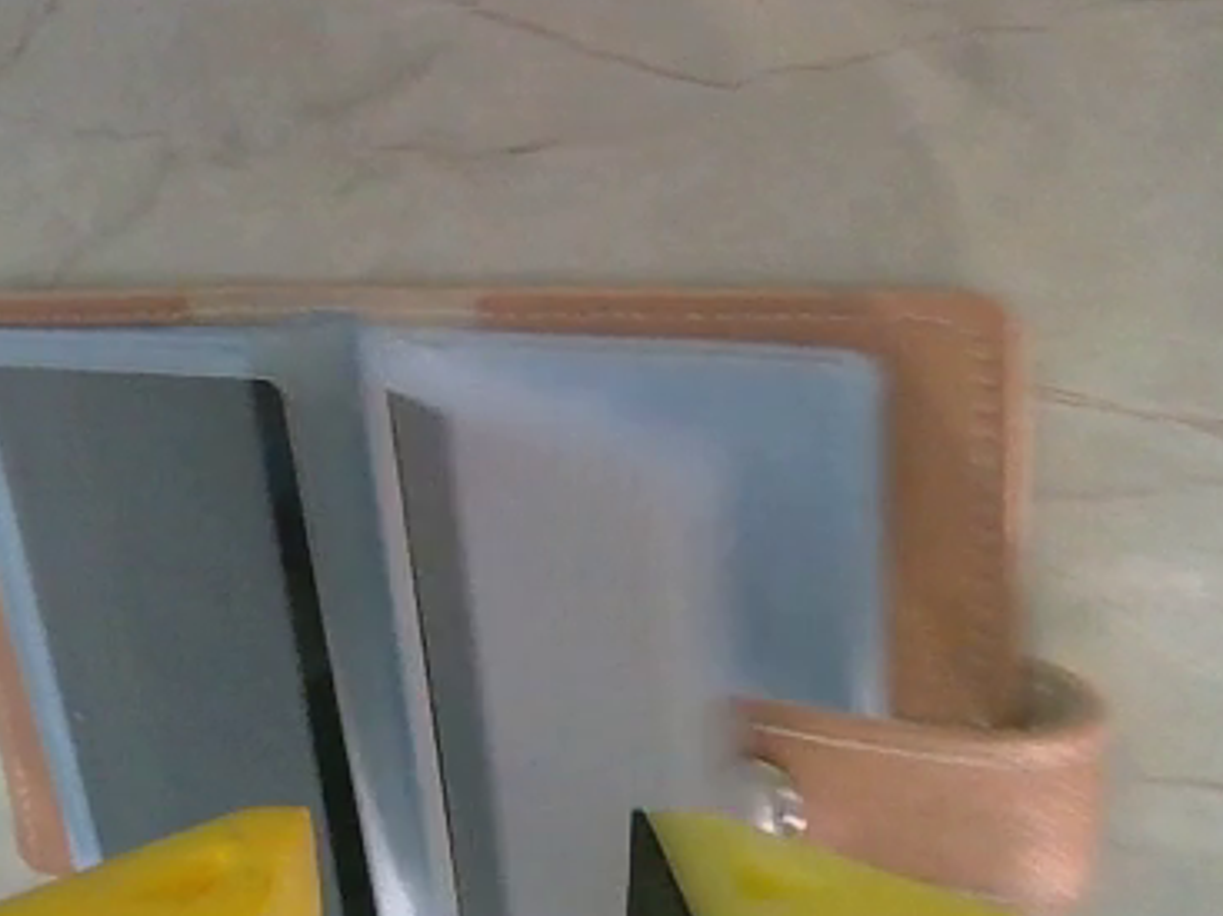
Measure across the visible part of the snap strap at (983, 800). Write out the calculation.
Real span ~ 3.1 cm
Opposite edges: (805, 823), (1103, 785)
Span in pixels = sqrt((1103 - 805)**2 + (823 - 785)**2) = 300 px
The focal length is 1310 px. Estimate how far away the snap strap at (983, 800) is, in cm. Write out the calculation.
Depth = focal length * real span / span in pixels = 1310 * 3.1 / 300 = 13.5 cm
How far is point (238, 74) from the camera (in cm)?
16.2
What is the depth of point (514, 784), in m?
0.16
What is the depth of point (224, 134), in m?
0.17
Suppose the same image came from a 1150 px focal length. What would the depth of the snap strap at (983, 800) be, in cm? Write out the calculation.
Depth = focal length * real span / span in pixels = 1150 * 3.1 / 300 = 11.9 cm
